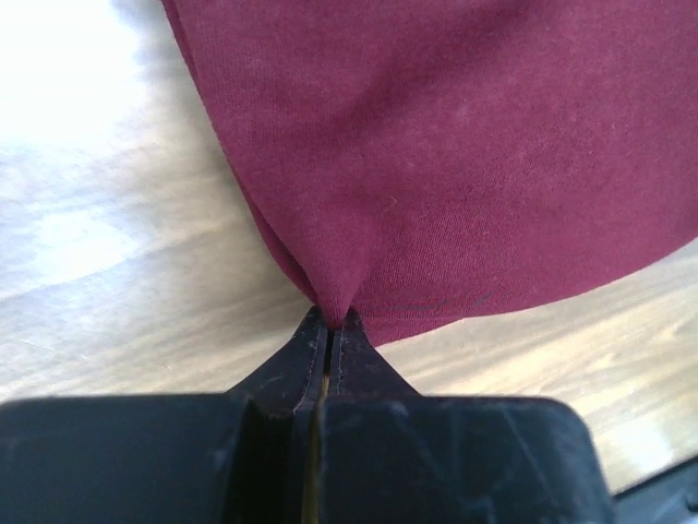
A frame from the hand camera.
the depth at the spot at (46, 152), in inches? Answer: 4.0 in
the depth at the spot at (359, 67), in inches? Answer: 4.3 in
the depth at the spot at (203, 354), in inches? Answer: 5.7 in
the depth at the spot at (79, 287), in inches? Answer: 4.7 in
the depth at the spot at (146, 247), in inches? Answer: 4.7 in
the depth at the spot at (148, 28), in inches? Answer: 3.7 in
